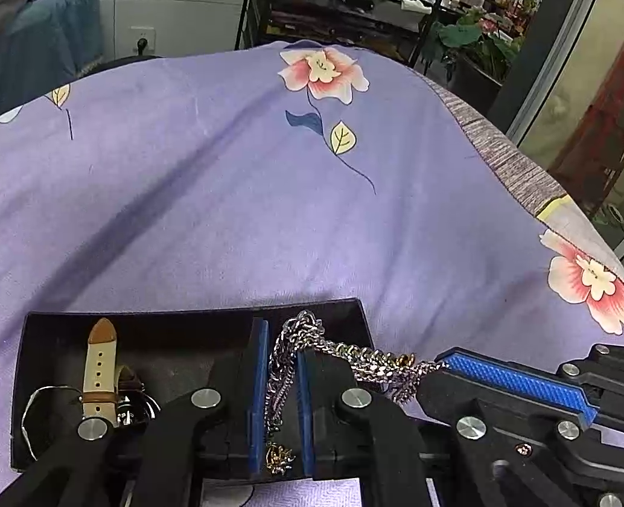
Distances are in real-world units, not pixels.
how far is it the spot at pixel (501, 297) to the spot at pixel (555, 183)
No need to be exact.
294 millimetres
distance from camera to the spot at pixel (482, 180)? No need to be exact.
405 millimetres
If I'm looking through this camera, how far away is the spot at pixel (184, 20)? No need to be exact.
1033 millimetres
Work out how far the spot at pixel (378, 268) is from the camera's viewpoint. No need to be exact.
275 millimetres
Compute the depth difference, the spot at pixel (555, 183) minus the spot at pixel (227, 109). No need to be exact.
125 millimetres
